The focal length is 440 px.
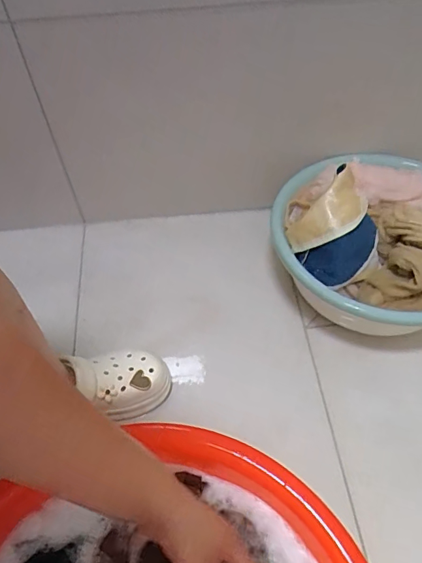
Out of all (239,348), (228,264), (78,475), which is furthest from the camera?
(228,264)

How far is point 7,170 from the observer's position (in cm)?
94.1

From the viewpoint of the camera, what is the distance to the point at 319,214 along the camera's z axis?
727mm

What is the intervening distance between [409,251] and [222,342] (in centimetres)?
36.6

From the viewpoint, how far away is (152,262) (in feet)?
3.142

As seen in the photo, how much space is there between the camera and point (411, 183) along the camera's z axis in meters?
0.874

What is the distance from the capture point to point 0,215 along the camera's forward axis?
3.317 feet

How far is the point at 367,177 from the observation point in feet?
2.921

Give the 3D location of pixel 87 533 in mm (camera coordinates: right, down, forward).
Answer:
(-136, 276, 487)

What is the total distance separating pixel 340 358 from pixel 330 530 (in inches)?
14.64

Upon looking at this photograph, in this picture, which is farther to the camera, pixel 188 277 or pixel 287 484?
pixel 188 277

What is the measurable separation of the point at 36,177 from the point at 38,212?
0.283 feet

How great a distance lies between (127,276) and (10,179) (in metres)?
0.328

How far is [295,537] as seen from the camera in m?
0.468

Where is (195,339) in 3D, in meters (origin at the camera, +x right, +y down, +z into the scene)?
(-0.030, 0.112, 0.859)

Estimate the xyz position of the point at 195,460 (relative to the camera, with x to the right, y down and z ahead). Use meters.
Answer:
(-0.018, 0.205, 0.508)

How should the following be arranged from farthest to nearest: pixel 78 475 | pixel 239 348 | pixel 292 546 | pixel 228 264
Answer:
pixel 228 264, pixel 239 348, pixel 292 546, pixel 78 475

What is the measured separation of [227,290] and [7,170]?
0.530 metres

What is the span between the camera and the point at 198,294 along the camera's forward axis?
0.916 meters

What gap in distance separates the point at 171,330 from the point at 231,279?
16.2 centimetres

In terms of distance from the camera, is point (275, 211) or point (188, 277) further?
point (188, 277)

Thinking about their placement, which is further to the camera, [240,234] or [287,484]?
[240,234]

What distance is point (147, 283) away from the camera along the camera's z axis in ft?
3.064
